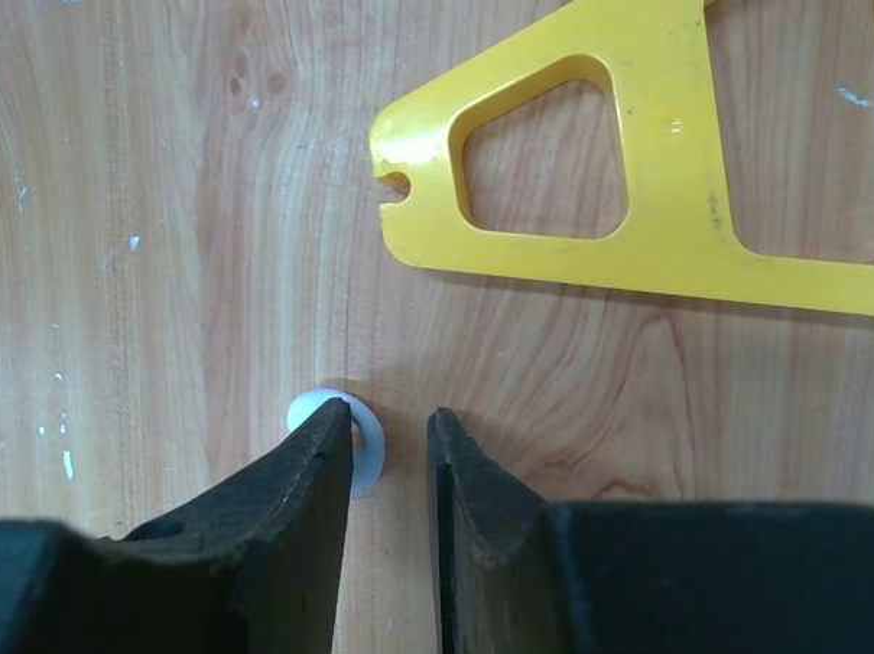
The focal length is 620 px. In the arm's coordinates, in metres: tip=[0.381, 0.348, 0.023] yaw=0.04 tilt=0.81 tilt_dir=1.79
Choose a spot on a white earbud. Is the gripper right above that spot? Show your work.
White earbud: at (367, 451)
Spot straight below the gripper: (393, 412)
Offset right in the picture ≈ -0.006 m
Offset up in the picture ≈ -0.009 m
Picture right, in the arm's axes = (cos(yaw), sin(yaw)) = (cos(0.04), sin(0.04)) = (0.999, 0.040)
Picture up, in the arm's axes = (-sin(yaw), cos(yaw)) = (-0.040, 0.999)
Move = offset right * picture right + offset up * picture up = -0.006 * (0.999, 0.040) + (-0.009) * (-0.040, 0.999) = (-0.006, -0.009) m
New position = tip + move = (0.381, 0.348) + (-0.006, -0.009) = (0.375, 0.339) m
Distance to move = sqrt((-0.006)^2 + (-0.009)^2) = 0.011 m
Lined up (within 0.02 m)? 0.011 < 0.02, so yes
